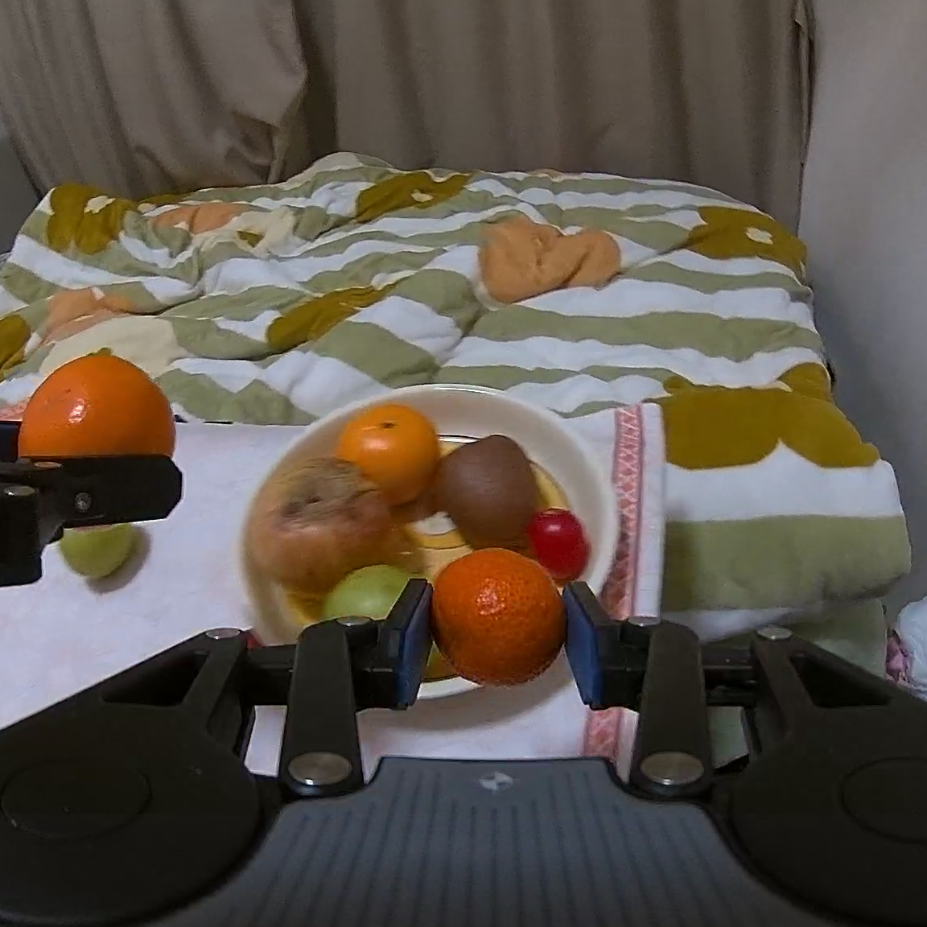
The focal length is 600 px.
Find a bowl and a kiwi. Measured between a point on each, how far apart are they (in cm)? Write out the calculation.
Bowl: pixel (572, 478), depth ≈ 33.0 cm
Kiwi: pixel (487, 489), depth ≈ 30.4 cm
Offset in the image plane ≈ 4.7 cm
Depth offset = 33.0 − 30.4 = 2.6 cm
Straight-line distance = √(offset in the image plane² + depth offset²) = √(4.7² + 2.6²) = 5.4 cm
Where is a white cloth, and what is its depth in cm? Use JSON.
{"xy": [13, 653], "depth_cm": 28.3}
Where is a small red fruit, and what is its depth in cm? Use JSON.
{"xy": [554, 533], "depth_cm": 28.7}
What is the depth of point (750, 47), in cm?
98.0
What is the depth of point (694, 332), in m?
0.74
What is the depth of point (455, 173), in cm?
123.6
